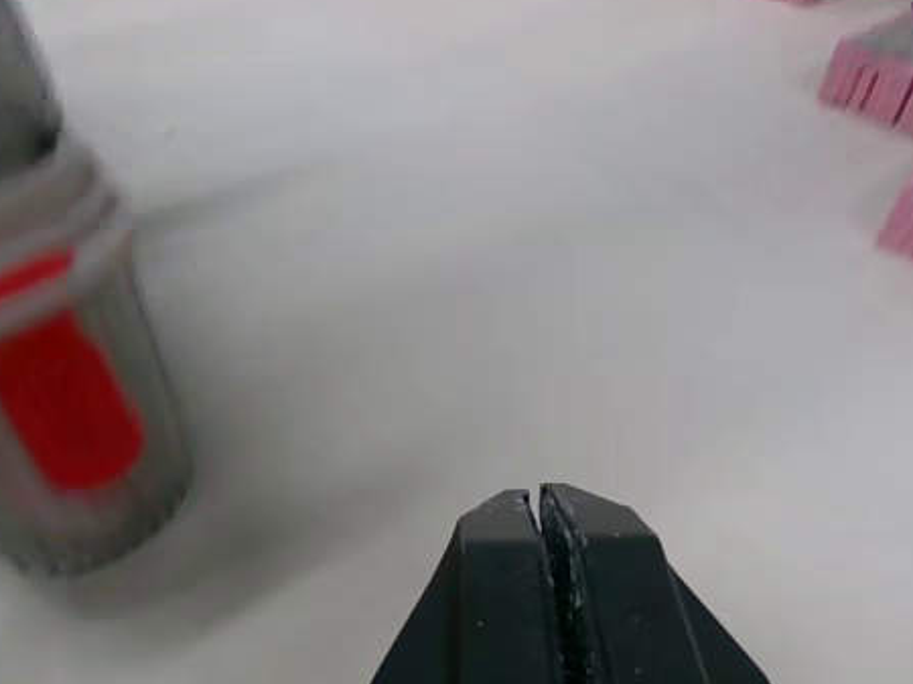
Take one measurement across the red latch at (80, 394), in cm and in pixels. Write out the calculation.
Physical size ≈ 1.7 cm
Edge pixels: (17, 433), (114, 374)
Size in the image = √((114 − 17)² + (433 − 374)²) = 114 px
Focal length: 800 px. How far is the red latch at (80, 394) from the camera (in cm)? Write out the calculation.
Distance = focal length × physical size / size in the image = 800 × 1.7 / 114 = 11.9 cm
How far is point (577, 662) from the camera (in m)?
0.068
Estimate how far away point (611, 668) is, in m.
0.063
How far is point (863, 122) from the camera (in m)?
0.305
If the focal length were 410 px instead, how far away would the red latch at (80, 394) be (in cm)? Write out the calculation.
Distance = focal length × physical size / size in the image = 410 × 1.7 / 114 = 6.1 cm
